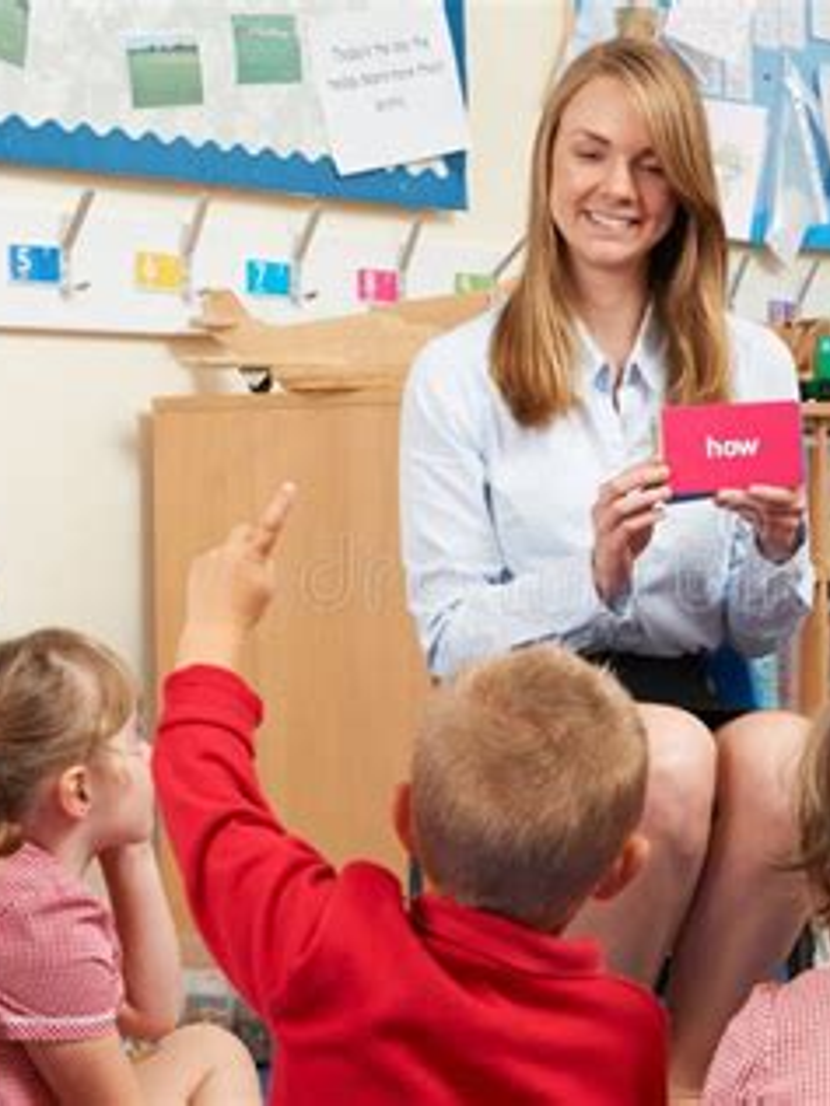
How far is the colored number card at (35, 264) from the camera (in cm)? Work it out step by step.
Opposite edges: (7, 263), (63, 263)
Actual size ≈ 7.0 cm
Size in the image = 63 − 7 = 56 px
Focal length ≈ 2170 px
Depth = focal length × actual size / size in the image = 2170 × 7.0 / 56 = 271.2 cm
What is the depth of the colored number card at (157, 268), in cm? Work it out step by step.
Opposite edges: (134, 271), (186, 271)
Actual size ≈ 6.8 cm
Size in the image = 186 − 134 = 52 px
Depth = focal length × actual size / size in the image = 2170 × 6.8 / 52 = 283.8 cm
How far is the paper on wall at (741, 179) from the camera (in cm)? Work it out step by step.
Opposite edges: (736, 102), (744, 242)
Actual size ≈ 23.8 cm
Size in the image = √((744 − 736)² + (242 − 102)²) = 140 px
Depth = focal length × actual size / size in the image = 2170 × 23.8 / 140 = 368.9 cm
